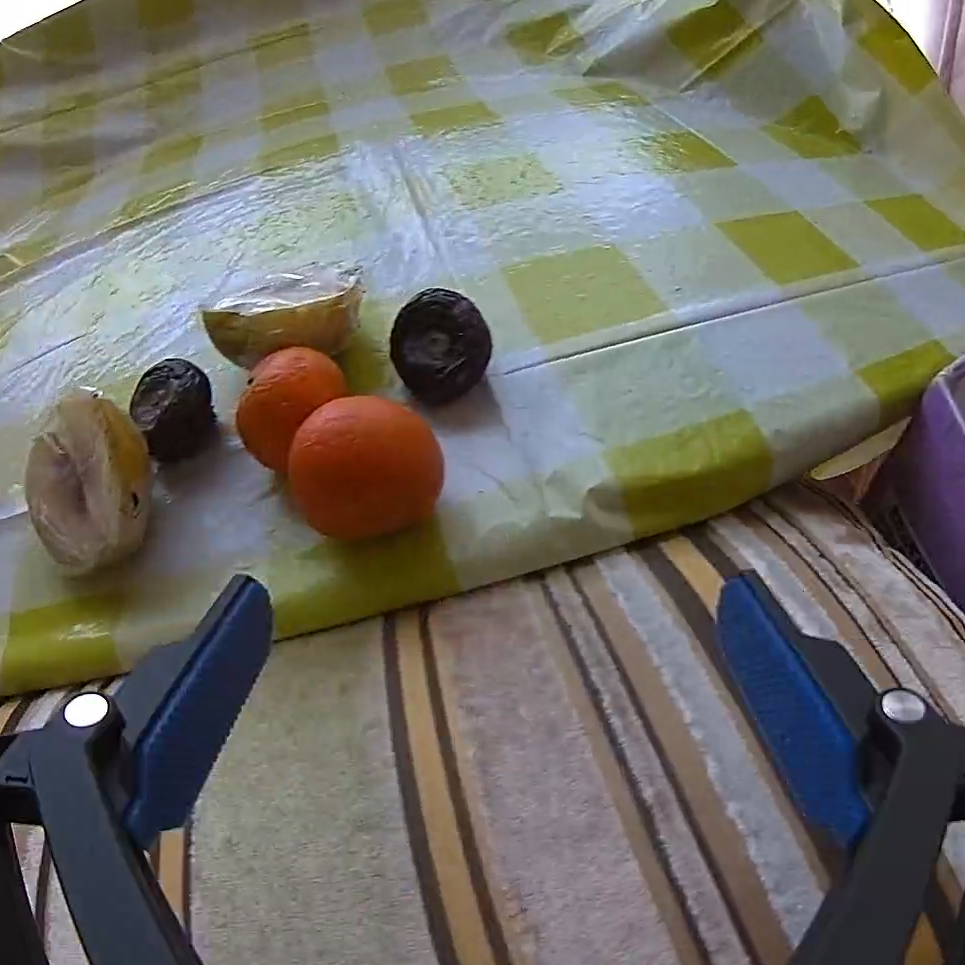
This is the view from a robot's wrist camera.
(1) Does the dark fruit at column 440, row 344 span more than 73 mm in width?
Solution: no
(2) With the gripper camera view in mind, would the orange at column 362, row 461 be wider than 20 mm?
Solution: yes
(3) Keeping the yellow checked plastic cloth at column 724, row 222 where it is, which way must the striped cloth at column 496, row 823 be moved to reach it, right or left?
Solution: right
